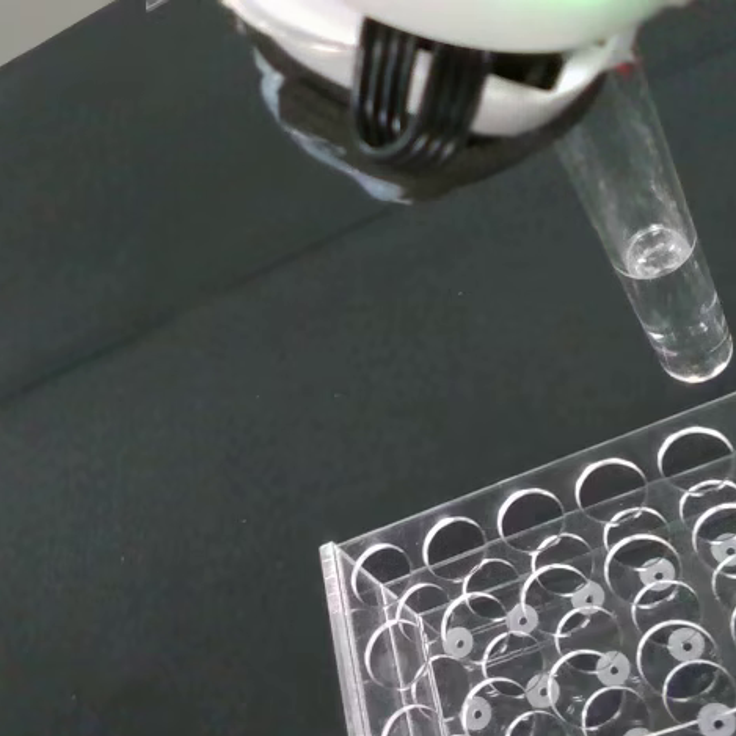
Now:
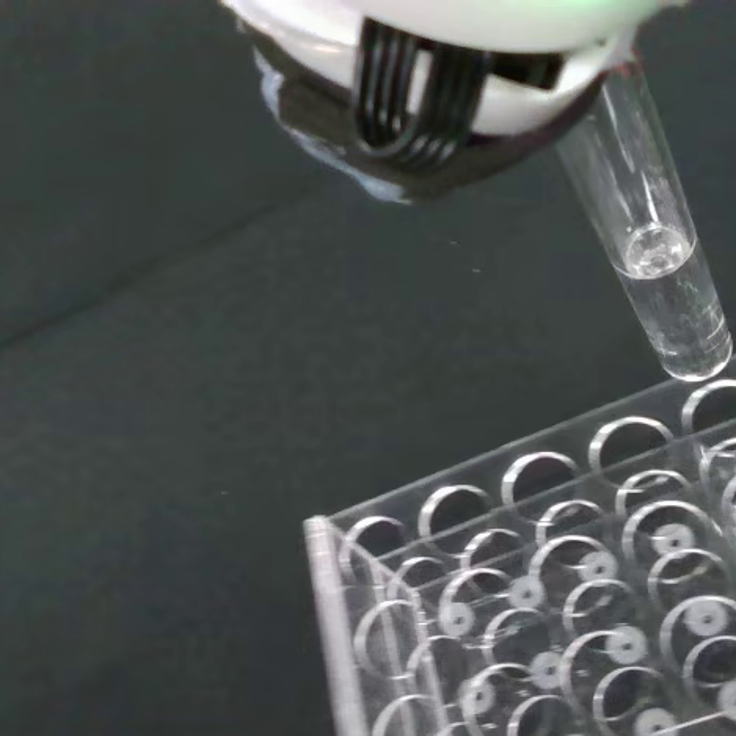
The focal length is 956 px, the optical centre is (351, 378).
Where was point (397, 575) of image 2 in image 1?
[402, 598]
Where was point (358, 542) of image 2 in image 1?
[366, 567]
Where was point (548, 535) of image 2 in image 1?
[537, 565]
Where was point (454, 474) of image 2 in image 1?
[453, 507]
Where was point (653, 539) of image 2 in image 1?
[637, 570]
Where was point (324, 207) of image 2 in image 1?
[340, 257]
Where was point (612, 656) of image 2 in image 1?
[599, 677]
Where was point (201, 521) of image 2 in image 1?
[223, 547]
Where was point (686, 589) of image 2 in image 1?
[661, 615]
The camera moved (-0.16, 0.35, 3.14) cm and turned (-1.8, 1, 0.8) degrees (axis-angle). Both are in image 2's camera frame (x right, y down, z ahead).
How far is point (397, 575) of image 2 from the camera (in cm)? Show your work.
In image 1: (402, 598)
Lens distortion: small
Corrected for the turn = (402, 598) rotated by (1.8, -1, -0.8) degrees = (388, 566)
Disparity in x = 388 − 397 = -9 px, too small to triangulate
Estimated depth ≈ 31.1 cm
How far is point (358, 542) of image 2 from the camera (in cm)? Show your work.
In image 1: (366, 567)
Lens distortion: small
Corrected for the turn = (366, 567) rotated by (1.8, -1, -0.8) degrees = (352, 536)
Disparity in x = 352 − 358 = -6 px, too small to triangulate
Estimated depth ≈ 31.2 cm
